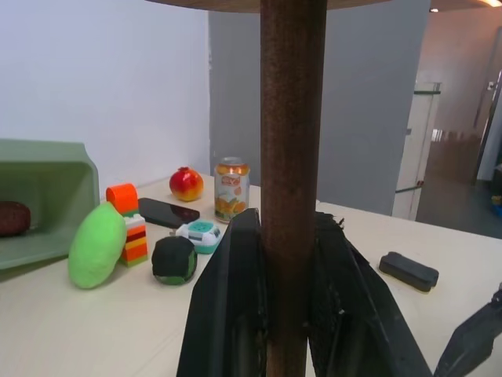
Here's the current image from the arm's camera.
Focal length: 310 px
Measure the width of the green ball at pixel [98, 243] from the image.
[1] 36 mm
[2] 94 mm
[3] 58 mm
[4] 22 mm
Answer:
3
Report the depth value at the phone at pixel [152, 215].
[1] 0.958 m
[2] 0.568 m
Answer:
2
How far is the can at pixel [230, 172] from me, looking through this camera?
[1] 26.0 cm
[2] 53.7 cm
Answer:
2
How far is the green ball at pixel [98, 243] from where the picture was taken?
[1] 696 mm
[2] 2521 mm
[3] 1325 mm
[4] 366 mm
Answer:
4
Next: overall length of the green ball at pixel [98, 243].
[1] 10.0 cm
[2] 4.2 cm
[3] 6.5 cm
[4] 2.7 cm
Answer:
1
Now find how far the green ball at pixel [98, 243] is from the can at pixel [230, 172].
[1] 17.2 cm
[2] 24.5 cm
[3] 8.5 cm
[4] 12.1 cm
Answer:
2
